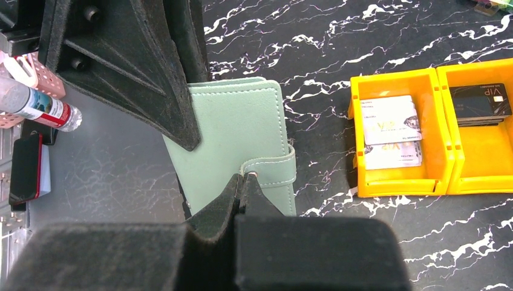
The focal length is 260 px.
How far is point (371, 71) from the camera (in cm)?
48.3
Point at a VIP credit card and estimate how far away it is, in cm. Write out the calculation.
Location: (398, 154)
Opposite edges: (392, 143), (394, 167)
Apparent size = sqrt((394 - 392)^2 + (167 - 143)^2) = 24 px
Actual size: about 4.1 cm
Depth = focal length * actual size / apparent size = 260 * 4.1 / 24 = 44.4 cm
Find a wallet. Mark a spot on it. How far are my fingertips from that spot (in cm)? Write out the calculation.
Where the fingertips would meet: at (243, 179), depth: about 14.9 cm
Wallet: at (238, 105), depth: about 13.7 cm
Ahead = object depth - fingertip depth = 13.7 - 14.9 = -1.2 cm
Right of the fingertips: about -0.2 cm
Down from the fingertips: about -4.0 cm
Straight-line distance = sqrt(ahead^2 + right^2 + down^2) = sqrt((-1.2)^2 + (-0.2)^2 + (-4.0)^2) = 4.2 cm
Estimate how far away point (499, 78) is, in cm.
38.9
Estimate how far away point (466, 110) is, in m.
0.400
